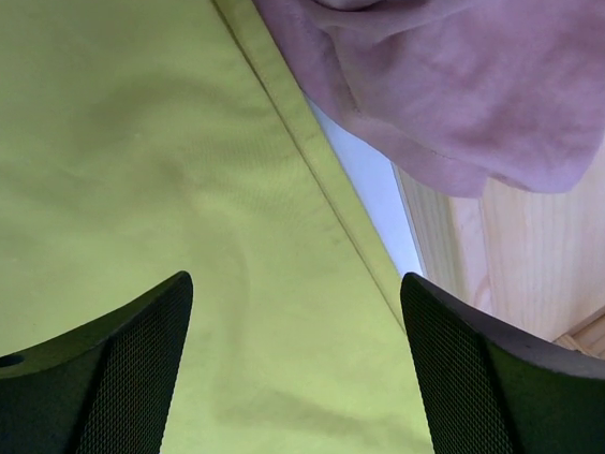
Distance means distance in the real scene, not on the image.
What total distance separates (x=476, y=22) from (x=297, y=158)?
99mm

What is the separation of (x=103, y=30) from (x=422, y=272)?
24.3cm

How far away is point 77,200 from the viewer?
0.599ft

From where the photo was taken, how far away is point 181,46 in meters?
0.168

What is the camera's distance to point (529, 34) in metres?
0.188

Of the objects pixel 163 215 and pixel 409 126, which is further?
pixel 163 215

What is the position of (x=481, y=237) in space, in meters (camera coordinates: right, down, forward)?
(0.096, 0.006, 0.226)

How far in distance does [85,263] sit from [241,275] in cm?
8.0

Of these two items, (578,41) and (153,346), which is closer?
(153,346)

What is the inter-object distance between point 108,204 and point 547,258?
341 mm

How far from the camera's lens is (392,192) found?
0.834ft

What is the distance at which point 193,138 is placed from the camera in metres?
0.189

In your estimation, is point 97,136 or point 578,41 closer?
point 97,136

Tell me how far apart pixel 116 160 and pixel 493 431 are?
0.169m

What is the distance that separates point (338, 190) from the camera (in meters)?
0.235

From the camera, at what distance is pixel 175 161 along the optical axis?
191 millimetres

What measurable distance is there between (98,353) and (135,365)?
0.017 m

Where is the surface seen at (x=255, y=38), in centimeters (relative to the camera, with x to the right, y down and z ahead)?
(-2.0, -7.9, 17.6)

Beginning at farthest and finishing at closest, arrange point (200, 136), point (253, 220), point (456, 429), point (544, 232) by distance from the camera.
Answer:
1. point (544, 232)
2. point (253, 220)
3. point (200, 136)
4. point (456, 429)

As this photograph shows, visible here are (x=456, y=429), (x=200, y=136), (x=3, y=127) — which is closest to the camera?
(x=456, y=429)

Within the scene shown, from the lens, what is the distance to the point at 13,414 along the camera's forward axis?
5.6cm

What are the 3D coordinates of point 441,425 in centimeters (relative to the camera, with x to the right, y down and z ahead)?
(3.5, 5.0, 10.5)

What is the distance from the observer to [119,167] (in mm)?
183
